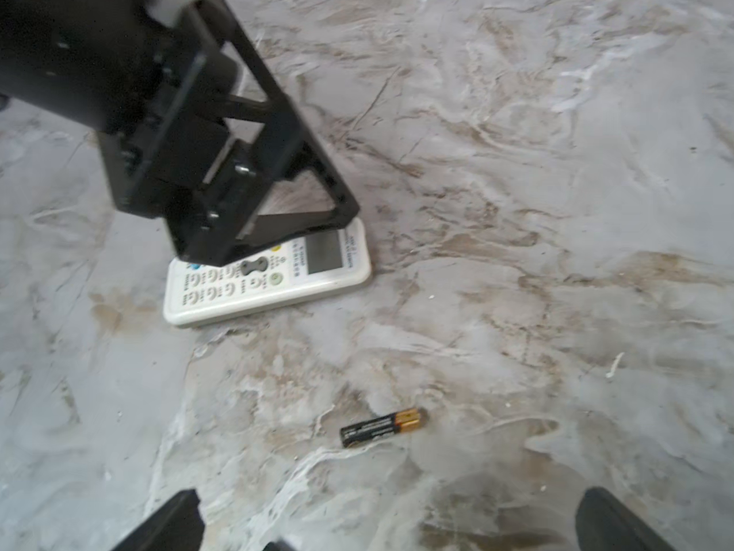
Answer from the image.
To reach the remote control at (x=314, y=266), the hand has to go left.
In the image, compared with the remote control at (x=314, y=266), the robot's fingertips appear lower.
